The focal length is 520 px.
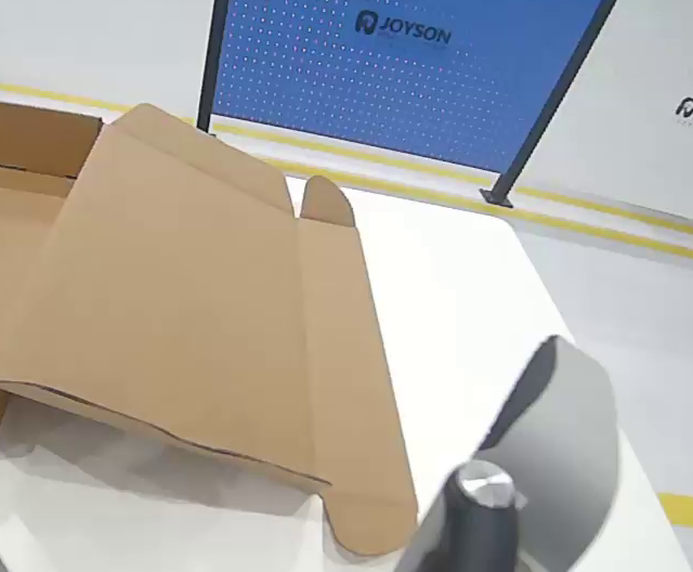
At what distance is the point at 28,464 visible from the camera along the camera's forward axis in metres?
0.258

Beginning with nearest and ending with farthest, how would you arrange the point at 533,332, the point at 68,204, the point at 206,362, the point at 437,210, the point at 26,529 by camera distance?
1. the point at 26,529
2. the point at 206,362
3. the point at 68,204
4. the point at 533,332
5. the point at 437,210

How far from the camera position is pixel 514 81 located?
98.38 inches

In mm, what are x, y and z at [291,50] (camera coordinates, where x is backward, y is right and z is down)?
(-2309, -230, -992)

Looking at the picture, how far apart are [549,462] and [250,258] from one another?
14.18 inches

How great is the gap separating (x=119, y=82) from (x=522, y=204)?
1.971 m

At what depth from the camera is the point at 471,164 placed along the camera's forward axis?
2739mm

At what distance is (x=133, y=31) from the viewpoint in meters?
2.161

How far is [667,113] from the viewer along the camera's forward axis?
2.637 m

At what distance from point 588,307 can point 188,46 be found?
1917 millimetres

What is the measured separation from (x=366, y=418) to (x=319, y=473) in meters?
0.064

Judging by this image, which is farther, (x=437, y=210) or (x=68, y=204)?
(x=437, y=210)

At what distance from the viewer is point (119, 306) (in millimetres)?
302

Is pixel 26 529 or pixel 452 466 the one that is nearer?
pixel 26 529

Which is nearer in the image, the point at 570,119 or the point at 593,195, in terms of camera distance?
the point at 570,119

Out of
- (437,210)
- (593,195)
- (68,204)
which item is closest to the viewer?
(68,204)

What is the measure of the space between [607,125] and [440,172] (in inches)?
27.87

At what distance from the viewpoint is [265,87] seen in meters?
2.388

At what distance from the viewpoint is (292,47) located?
229.8 centimetres

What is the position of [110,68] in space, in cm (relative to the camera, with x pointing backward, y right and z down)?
(-223.5, -102.6, -98.1)

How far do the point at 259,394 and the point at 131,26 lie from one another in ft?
7.623

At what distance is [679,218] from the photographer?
3170 millimetres

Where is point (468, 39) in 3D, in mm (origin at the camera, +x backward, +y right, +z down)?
(-2371, 478, -988)
